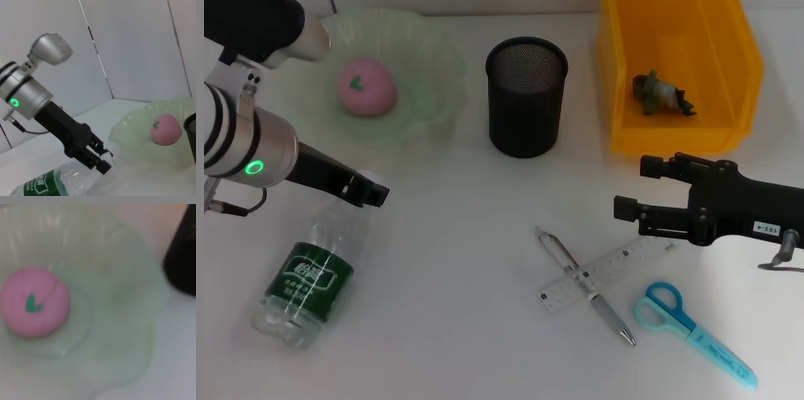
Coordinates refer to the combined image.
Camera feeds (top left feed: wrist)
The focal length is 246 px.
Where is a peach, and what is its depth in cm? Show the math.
Pixel: (167, 129)
Opposite edges: (151, 136), (179, 124)
Apparent size = √((179 − 151)² + (136 − 124)²) = 30 px
Physical size ≈ 6.1 cm
Depth = focal length × physical size / apparent size = 246 × 6.1 / 30 = 50.0 cm
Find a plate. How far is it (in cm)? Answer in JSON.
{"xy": [128, 130], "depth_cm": 53.6}
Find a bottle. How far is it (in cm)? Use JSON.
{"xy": [55, 183], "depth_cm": 37.1}
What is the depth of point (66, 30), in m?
0.837
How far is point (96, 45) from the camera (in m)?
0.886
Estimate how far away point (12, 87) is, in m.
0.335
